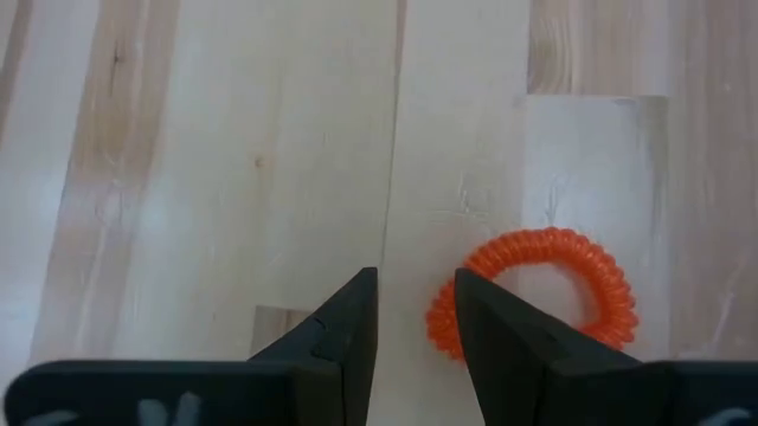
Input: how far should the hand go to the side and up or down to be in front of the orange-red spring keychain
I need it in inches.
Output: right by 1.3; up by 0.2
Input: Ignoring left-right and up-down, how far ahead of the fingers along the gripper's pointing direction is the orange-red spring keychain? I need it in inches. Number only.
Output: 0.4
